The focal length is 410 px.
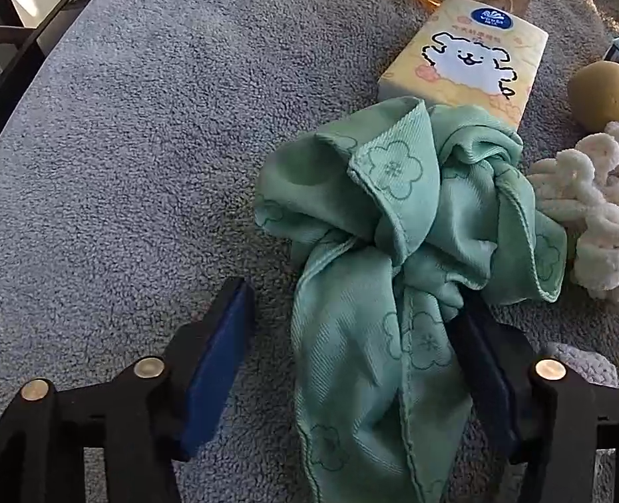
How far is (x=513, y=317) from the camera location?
4.75 inches

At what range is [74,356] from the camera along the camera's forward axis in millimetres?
123

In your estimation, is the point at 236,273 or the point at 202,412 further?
the point at 236,273

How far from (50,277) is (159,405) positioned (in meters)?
0.091

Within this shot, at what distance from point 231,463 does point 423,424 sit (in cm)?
5.6

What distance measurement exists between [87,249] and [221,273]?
5.5cm

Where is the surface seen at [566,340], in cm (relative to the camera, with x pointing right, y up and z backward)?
(8.3, -3.3, -11.5)

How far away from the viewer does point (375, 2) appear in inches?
7.45

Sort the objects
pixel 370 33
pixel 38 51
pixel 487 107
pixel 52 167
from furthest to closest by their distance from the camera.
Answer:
pixel 38 51 > pixel 370 33 > pixel 52 167 > pixel 487 107

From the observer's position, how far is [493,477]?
100 millimetres

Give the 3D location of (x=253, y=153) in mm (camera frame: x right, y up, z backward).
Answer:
(-22, 37, -152)

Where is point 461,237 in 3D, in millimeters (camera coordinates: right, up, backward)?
(38, 3, -98)

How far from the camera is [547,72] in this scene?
6.52 inches

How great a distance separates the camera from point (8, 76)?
0.198 metres

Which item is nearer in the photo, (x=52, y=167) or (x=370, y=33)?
(x=52, y=167)

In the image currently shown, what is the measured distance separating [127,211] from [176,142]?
0.115 feet

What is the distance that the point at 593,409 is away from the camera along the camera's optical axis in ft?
0.207

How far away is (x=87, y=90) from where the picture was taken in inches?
6.97

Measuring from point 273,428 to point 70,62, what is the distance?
211mm

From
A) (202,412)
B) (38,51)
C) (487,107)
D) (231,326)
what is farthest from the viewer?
(38,51)

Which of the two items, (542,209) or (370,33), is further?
(370,33)

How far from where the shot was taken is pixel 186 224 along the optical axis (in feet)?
0.463

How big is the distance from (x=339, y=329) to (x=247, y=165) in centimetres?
7.9
